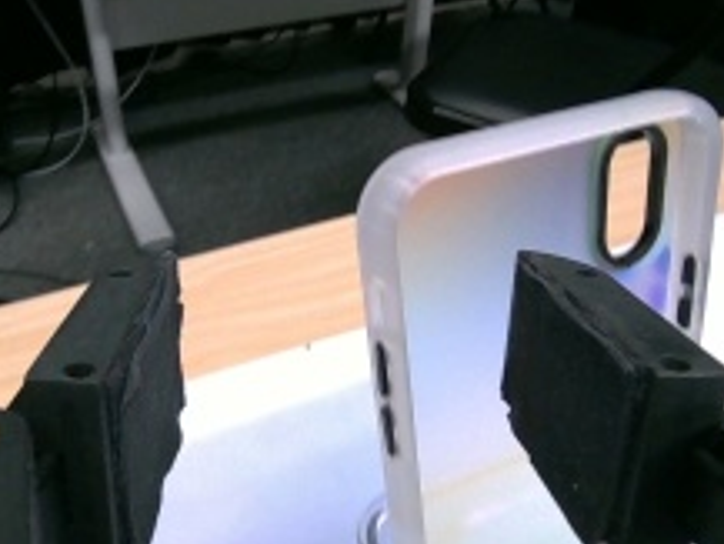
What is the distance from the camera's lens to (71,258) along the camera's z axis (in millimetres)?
1357

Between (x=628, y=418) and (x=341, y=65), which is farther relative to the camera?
(x=341, y=65)

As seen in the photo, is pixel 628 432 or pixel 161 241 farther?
pixel 161 241

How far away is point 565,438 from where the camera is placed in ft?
0.309

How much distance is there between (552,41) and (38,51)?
1.201m

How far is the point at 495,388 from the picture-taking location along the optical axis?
148 mm

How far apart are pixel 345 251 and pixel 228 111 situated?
1.569 metres

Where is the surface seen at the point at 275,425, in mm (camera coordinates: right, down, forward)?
(-31, 54, 252)

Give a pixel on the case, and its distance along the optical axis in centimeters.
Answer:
(462, 275), 13.1 centimeters

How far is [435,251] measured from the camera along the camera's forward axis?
12.5cm

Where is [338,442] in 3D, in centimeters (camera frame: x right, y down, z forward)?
(-0.8, 5.9, 24.8)

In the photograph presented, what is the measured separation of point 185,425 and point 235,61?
1.962m

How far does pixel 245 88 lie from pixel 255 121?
0.186m

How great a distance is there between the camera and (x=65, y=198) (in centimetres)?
150.9

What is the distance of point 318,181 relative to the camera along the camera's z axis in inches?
63.54

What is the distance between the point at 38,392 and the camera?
7.3 centimetres

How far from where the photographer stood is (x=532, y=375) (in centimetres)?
10.4

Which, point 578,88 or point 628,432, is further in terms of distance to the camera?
point 578,88
